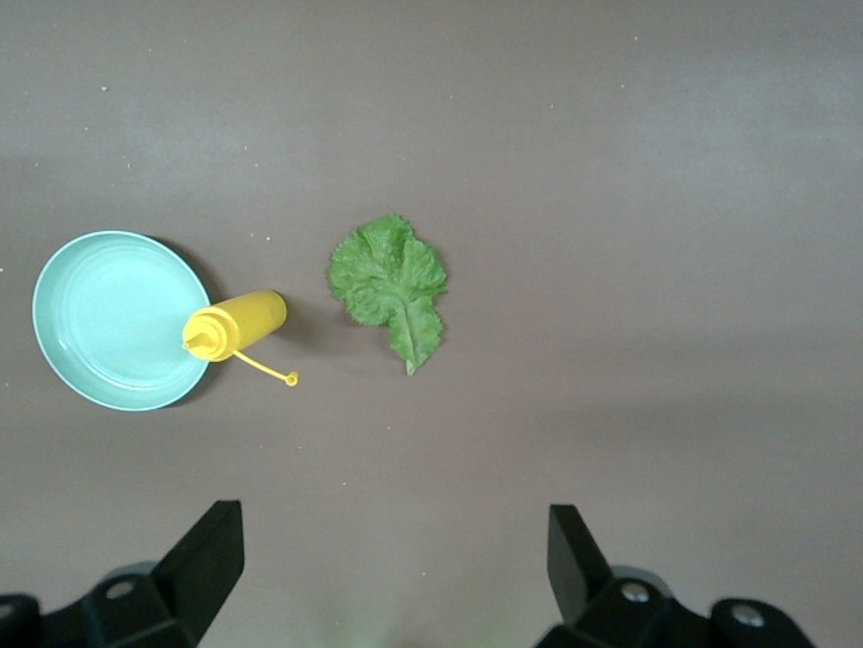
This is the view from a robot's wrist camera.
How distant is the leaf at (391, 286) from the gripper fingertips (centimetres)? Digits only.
40.8
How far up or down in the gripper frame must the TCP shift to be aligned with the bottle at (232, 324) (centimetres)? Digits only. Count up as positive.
2.8
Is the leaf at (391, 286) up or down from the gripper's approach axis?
up
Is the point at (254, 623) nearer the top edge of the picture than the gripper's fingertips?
no
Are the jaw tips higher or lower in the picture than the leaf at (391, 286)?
lower
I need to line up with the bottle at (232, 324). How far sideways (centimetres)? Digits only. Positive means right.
-15.7
